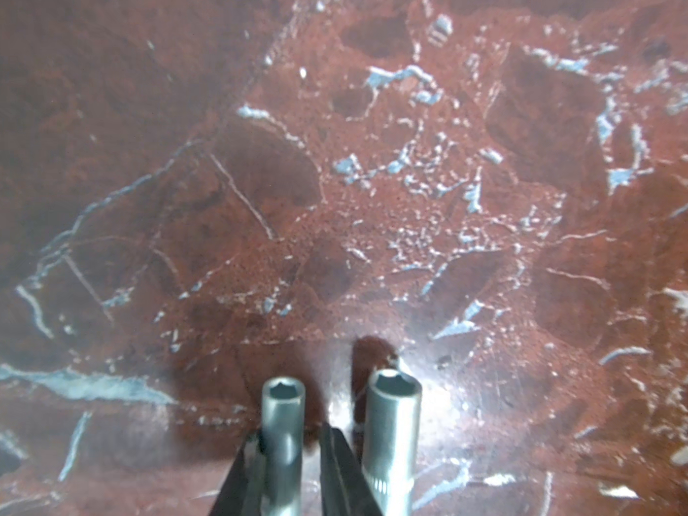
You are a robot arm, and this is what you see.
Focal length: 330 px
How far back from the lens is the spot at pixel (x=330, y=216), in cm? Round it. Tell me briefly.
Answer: That's 9 centimetres.
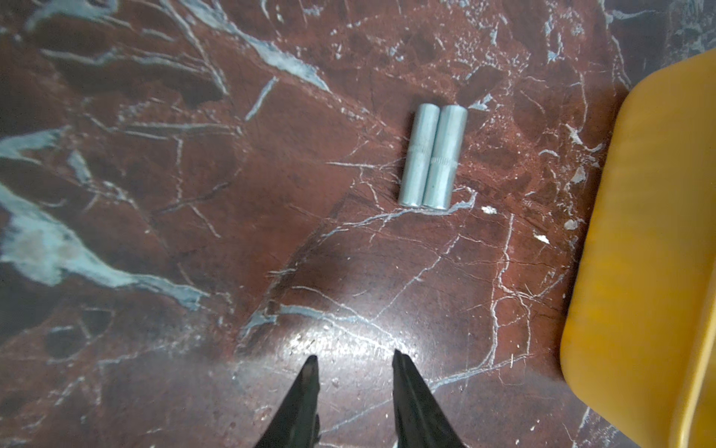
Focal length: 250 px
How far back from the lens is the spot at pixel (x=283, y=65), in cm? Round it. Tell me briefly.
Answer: That's 11 centimetres.
